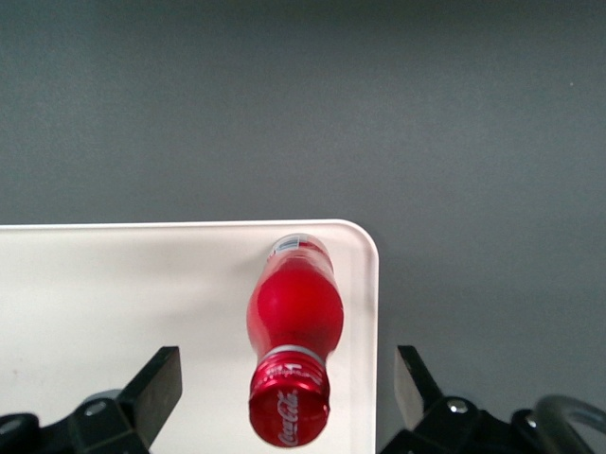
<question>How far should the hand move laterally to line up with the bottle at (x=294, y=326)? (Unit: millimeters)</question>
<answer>5 millimeters to the right</answer>
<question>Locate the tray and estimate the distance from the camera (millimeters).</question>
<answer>(x=115, y=294), 294 millimeters</answer>
